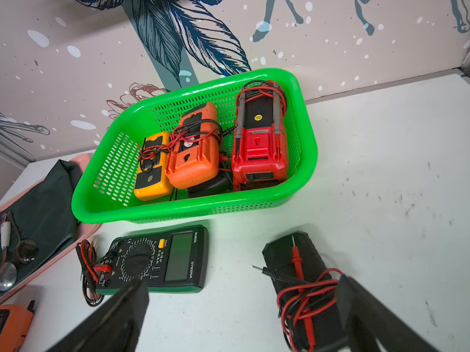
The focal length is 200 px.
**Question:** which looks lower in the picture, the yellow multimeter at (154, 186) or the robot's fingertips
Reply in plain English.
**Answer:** In the picture, the robot's fingertips appear lower than the yellow multimeter at (154, 186).

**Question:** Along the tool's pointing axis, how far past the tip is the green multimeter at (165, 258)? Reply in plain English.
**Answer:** The gripper's remaining advance to be level with the green multimeter at (165, 258) is 5.7 inches.

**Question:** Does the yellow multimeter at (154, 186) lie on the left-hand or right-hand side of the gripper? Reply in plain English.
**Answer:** Measured against the claw, the yellow multimeter at (154, 186) lies left.

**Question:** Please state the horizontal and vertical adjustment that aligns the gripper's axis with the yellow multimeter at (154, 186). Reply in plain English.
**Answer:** To line the gripper up with the yellow multimeter at (154, 186) in its own frame, it should move 6.3 inches to the left and 3.6 inches down.

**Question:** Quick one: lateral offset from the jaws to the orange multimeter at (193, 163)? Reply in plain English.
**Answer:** Measured sideways from the fingers, the position of the orange multimeter at (193, 163) is 2.8 inches to the left.

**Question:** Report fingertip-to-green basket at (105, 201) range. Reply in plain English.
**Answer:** From the fingertips, the distance to the green basket comes to 13.6 inches.

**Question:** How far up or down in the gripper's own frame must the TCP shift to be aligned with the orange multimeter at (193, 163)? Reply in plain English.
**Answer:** For the arm to point straight at the orange multimeter at (193, 163), its up/down shift in the gripper frame is 1.1 inches down.

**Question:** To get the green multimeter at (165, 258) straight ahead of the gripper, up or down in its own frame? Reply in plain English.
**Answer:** In the tool frame, the vertical direction toward the green multimeter at (165, 258) is down.

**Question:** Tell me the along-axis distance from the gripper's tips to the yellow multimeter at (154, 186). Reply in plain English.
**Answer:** Measured along the approach axis, the fingertips are short of the yellow multimeter at (154, 186) by 9.9 inches.

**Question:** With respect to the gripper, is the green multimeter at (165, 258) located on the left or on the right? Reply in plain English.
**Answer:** Compared with the jaws, the green multimeter at (165, 258) is off to the left.

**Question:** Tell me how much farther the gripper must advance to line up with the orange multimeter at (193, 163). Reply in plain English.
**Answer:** In the gripper's forward direction, the gap from the tips to the orange multimeter at (193, 163) measures 8.1 inches.

